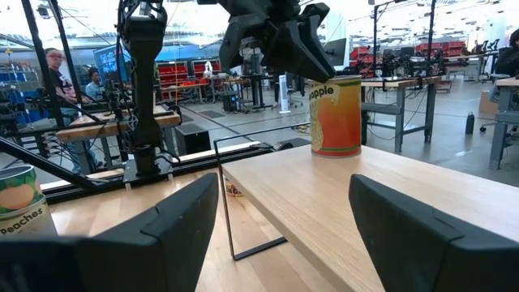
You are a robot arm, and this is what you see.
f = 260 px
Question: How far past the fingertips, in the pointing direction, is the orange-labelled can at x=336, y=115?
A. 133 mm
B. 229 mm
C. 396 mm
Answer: B

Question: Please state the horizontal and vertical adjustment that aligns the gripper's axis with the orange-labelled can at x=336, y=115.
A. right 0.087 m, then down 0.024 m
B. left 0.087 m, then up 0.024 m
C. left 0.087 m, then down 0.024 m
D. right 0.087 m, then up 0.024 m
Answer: A

